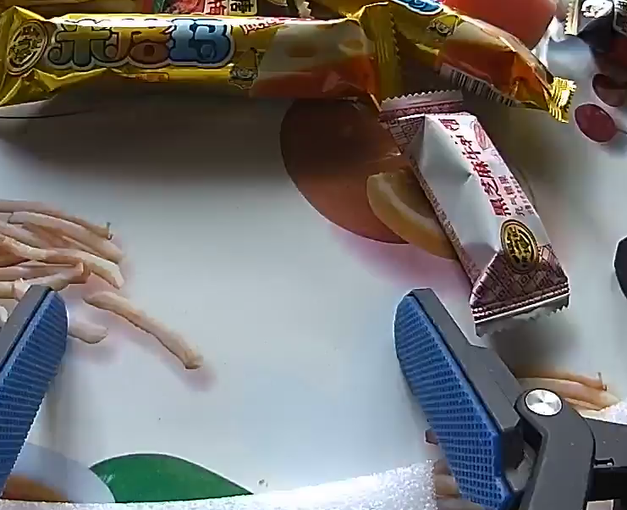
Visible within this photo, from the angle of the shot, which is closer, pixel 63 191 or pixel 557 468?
pixel 557 468

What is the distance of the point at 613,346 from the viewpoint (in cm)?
13.6

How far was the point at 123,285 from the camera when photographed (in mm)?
125

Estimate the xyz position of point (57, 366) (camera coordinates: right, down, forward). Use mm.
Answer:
(-59, 29, 112)

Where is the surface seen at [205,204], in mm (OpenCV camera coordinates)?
(-29, -13, 138)

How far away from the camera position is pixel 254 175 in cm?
14.5

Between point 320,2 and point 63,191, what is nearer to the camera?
point 63,191

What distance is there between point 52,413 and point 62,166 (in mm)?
72

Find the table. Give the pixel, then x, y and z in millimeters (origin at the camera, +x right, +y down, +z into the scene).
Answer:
(231, 202), at (-22, -14, 140)

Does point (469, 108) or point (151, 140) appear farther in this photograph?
point (469, 108)

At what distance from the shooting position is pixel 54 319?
10.7 centimetres

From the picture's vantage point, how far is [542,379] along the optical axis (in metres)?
0.129

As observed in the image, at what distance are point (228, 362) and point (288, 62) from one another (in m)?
0.084

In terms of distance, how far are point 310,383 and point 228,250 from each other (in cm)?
4.0

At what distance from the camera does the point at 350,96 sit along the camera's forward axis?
0.503ft

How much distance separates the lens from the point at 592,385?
130 mm

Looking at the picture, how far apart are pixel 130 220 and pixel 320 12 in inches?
3.76

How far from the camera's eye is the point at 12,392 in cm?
8.2
